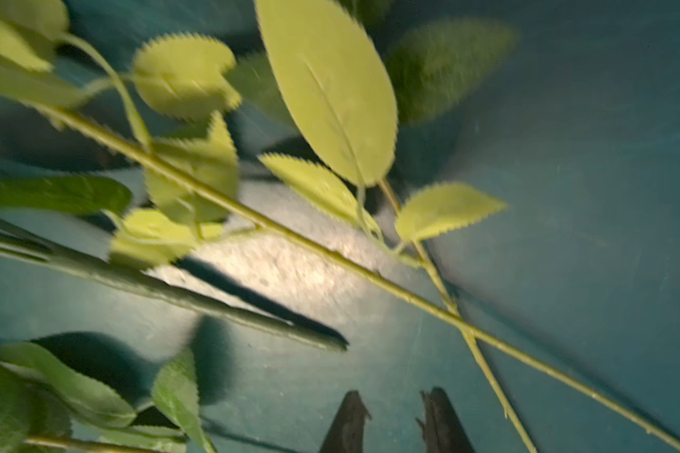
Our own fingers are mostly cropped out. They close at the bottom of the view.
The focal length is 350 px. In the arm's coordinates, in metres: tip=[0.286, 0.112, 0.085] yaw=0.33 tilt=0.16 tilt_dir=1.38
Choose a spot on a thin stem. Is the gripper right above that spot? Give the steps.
Thin stem: pixel (92, 130)
Going straight down, the gripper lands at: (385, 280)
Gap right in the picture ≈ -0.104 m
Gap up in the picture ≈ 0.065 m
Picture right, in the arm's axes = (cos(yaw), sin(yaw)) = (cos(0.33), sin(0.33)) = (0.946, 0.324)
Picture up, in the arm's axes = (-sin(yaw), cos(yaw)) = (-0.324, 0.946)
Move = gap right · picture right + gap up · picture up = -0.104 · (0.946, 0.324) + 0.065 · (-0.324, 0.946) = (-0.119, 0.028) m
New position = tip + move = (0.286, 0.112) + (-0.119, 0.028) = (0.167, 0.140) m
Distance to move = √((-0.119)² + 0.028²) = 0.122 m
Lined up (within 0.02 m)? 0.122 ≥ 0.02, so no
